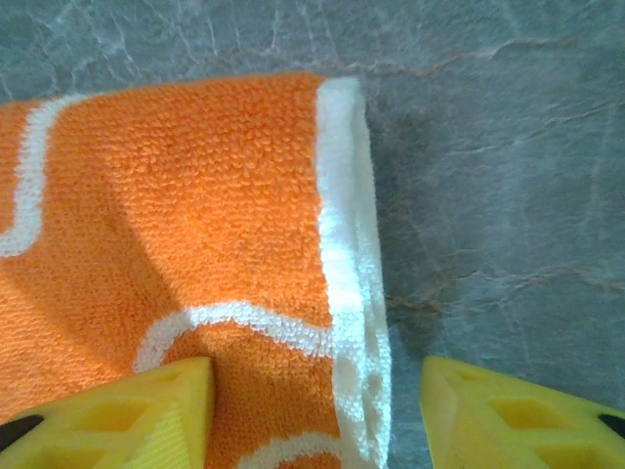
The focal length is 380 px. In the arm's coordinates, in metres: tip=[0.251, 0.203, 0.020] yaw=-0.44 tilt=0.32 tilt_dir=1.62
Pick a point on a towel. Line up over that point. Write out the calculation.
Towel: at (183, 220)
Going straight down, the gripper lands at: (318, 374)
Error right in the image ≈ -0.025 m
Error up in the image ≈ 0.039 m
Image right, in the arm's axes = (cos(yaw), sin(yaw)) = (cos(-0.44), sin(-0.44)) = (0.905, -0.426)
Image up, in the arm's axes = (-sin(yaw), cos(yaw)) = (0.426, 0.905)
Move = error right · image right + error up · image up = -0.025 · (0.905, -0.426) + 0.039 · (0.426, 0.905) = (-0.006, 0.046) m
Target = tip + move = (0.251, 0.203) + (-0.006, 0.046) = (0.245, 0.249) m
Length of the move = √((-0.006)² + 0.046²) = 0.046 m
Lined up already (within 0.02 m)? 0.046 ≥ 0.02, so no
